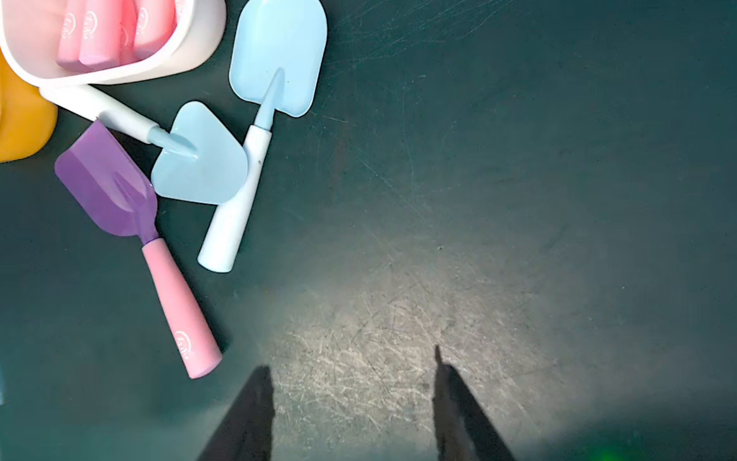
depth at the spot at pixel x=294, y=174: 0.32 metres
the spot at pixel x=259, y=92-to-spot at pixel x=118, y=419 depth gap: 0.06 metres
lens-to-spot at pixel x=698, y=196 distance: 0.27 metres
range to the spot at pixel x=642, y=154: 0.28 metres
distance between the spot at pixel x=259, y=92 and the spot at pixel x=642, y=154: 0.26 metres
